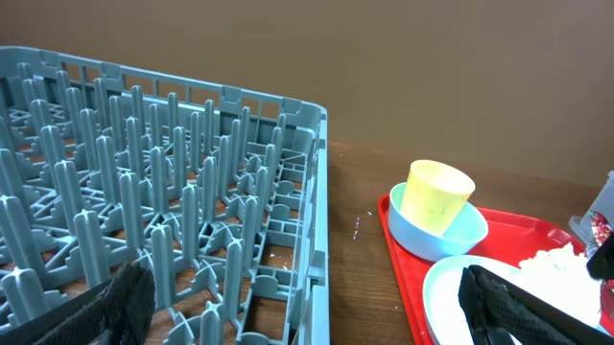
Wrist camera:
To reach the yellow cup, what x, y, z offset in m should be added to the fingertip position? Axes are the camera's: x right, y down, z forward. [0.147, -0.017, 0.248]
